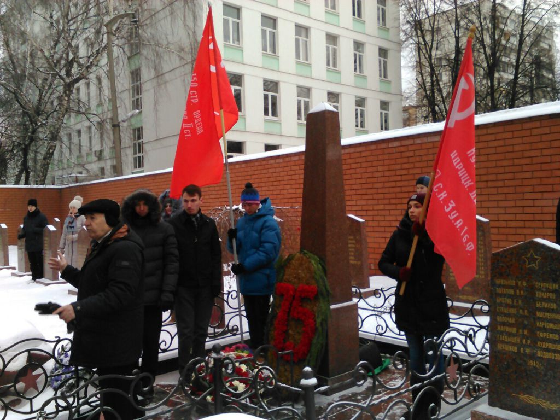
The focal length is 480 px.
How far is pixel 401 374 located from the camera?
478cm

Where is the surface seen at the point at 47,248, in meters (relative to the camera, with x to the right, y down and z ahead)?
(-5.31, 0.88, 11.05)

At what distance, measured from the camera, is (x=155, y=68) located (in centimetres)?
1994

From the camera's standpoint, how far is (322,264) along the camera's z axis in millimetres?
4402

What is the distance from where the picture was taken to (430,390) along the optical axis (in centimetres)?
329

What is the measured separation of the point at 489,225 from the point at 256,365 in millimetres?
4138

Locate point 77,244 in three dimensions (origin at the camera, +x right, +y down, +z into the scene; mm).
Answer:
(-3945, 676, 9430)

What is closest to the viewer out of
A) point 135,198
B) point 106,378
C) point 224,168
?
point 106,378

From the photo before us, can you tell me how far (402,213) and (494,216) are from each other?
1.82 meters

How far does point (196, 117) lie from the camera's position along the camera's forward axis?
502cm

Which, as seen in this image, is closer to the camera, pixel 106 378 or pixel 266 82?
pixel 106 378

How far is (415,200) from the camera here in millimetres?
3824

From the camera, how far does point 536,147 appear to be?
7316 millimetres

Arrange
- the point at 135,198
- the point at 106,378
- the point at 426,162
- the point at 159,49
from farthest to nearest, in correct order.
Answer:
the point at 159,49 → the point at 426,162 → the point at 135,198 → the point at 106,378

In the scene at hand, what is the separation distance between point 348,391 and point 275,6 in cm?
2179

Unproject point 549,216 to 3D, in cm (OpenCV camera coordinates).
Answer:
(402, 9, 723)

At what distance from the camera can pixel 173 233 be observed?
4.40 meters

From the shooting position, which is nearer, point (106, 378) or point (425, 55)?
point (106, 378)

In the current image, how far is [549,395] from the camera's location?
10.2 ft

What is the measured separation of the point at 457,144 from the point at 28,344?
13.9 ft

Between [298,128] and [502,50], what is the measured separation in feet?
31.5

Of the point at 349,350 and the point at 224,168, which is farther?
the point at 224,168

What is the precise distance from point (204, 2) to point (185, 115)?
17.4 meters
